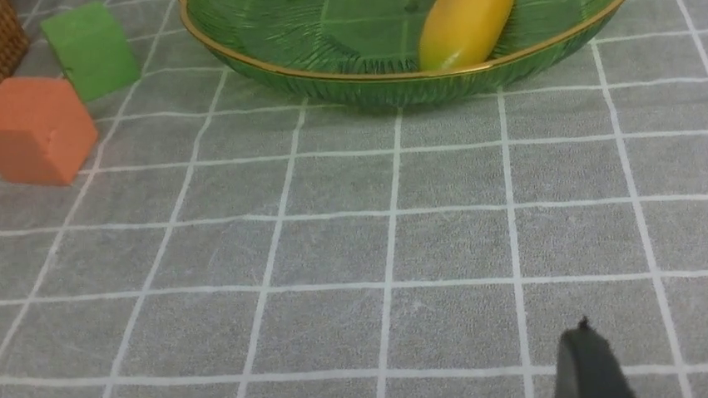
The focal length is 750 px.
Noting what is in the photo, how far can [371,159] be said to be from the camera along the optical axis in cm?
34.3

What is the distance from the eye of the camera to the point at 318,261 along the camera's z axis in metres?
0.302

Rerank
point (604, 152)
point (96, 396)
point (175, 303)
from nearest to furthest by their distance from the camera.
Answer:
point (96, 396), point (175, 303), point (604, 152)

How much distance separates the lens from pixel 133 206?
344 millimetres

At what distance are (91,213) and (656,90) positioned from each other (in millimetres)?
264

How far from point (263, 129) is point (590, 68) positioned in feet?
0.534

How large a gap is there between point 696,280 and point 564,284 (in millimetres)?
46

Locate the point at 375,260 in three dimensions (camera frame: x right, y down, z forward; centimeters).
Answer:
(0.9, 2.4, 29.7)

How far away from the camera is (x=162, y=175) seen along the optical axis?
1.173 feet

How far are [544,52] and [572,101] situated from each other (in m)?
0.034

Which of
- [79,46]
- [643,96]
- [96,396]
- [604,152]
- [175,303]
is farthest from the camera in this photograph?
[79,46]

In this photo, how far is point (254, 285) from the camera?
0.297 metres

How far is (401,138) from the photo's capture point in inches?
13.81

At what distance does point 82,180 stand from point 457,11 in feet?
0.646

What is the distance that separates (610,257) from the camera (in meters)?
0.280

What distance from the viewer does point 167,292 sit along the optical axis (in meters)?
0.302

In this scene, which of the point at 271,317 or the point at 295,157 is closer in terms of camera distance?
the point at 271,317

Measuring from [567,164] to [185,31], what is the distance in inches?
9.73

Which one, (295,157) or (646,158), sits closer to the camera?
(646,158)

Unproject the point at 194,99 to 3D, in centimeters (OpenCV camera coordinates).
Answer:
(-8.4, -5.3, 40.0)

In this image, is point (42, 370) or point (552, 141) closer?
point (42, 370)

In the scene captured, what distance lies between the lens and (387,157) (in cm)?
34.2

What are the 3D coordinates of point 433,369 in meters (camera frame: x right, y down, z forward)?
(0.027, 0.058, 0.256)
